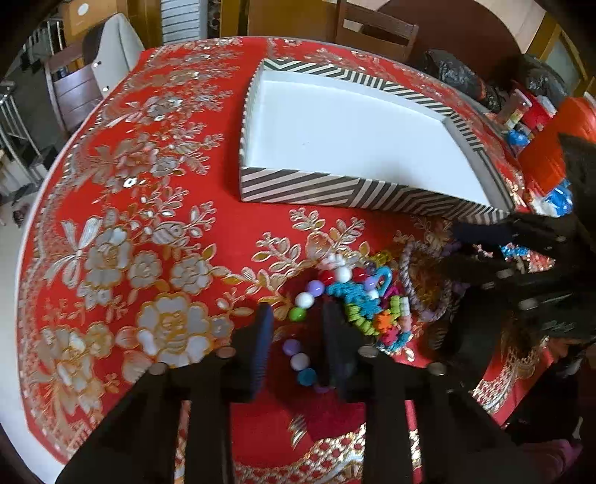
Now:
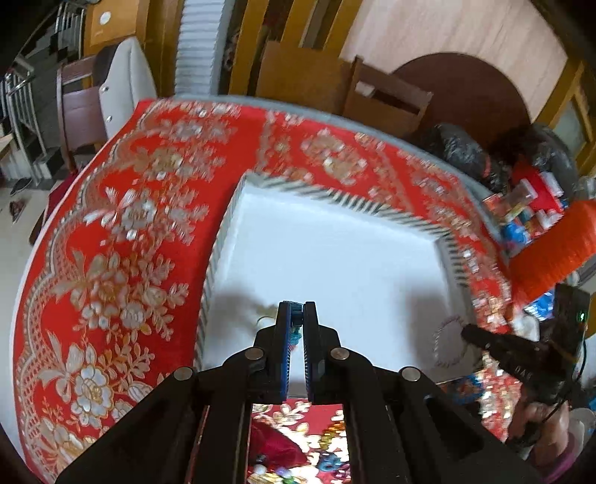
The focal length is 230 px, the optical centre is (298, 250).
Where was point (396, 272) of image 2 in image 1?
[413, 131]
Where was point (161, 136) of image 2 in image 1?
[173, 65]
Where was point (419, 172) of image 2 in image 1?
[417, 80]
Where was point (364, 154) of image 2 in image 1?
[362, 64]
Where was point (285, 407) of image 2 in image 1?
[341, 223]
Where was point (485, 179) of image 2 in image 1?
[483, 100]
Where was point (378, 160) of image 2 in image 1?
[376, 68]
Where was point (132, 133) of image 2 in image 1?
[143, 71]
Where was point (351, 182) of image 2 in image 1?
hidden
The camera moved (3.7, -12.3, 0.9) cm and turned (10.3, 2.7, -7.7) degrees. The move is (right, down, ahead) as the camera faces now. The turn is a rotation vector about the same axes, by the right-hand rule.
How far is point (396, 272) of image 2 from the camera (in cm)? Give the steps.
Same point in image 1: (413, 131)
Lens distortion: too large to triangulate
Estimated depth ~ 28.2 cm
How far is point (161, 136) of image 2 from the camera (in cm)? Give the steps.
Same point in image 1: (173, 65)
Lens distortion: too large to triangulate
Estimated depth ~ 31.7 cm
